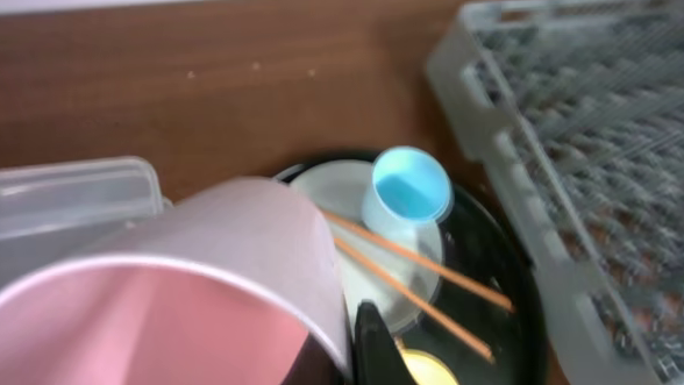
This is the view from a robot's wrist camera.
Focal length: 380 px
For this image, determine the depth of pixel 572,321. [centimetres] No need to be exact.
Along the camera's viewing axis, pixel 572,321 is 36 cm out.

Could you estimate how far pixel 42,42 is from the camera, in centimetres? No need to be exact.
From where the picture was taken, pixel 42,42 is about 42 cm away.

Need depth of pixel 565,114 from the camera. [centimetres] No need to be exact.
Along the camera's viewing axis, pixel 565,114 is 50 cm out.

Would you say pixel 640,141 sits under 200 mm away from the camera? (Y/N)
N

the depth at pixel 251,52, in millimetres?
The distance between the lens and pixel 251,52 is 462 mm.

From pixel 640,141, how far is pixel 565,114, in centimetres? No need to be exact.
A straight line from pixel 640,141 to pixel 565,114 would be 11 cm long.

